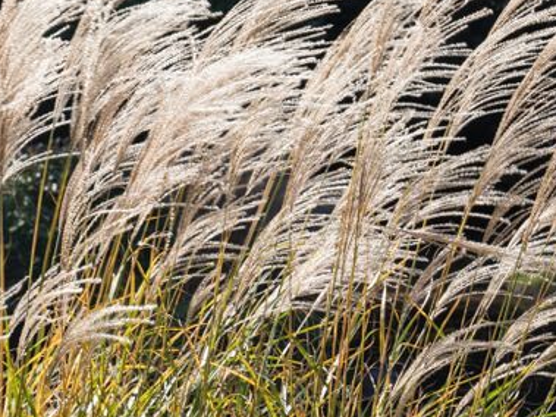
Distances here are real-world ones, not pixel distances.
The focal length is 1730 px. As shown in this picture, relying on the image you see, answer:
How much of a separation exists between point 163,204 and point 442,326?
565mm

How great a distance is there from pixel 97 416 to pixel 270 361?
1.92 feet

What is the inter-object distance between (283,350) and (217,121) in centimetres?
63

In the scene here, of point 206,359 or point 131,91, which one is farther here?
point 131,91

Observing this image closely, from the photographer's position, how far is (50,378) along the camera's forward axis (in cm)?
327

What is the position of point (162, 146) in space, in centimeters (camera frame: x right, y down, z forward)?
(-19, -10, 287)

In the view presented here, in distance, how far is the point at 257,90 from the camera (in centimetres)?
323

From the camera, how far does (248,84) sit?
3.02 m

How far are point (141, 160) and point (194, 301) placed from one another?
563 mm

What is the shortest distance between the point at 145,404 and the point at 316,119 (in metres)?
0.56

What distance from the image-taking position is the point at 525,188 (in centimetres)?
340

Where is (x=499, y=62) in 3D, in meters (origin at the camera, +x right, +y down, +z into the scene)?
(0.38, -0.25, 2.96)

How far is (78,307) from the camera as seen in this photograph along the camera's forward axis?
10.4ft

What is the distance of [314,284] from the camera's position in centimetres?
333

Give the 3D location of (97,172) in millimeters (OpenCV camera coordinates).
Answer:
(-316, -63, 3075)

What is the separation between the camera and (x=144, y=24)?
123 inches

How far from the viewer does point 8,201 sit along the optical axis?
376 inches

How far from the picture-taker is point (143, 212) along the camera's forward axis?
3102mm

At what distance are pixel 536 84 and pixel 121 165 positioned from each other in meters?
0.76
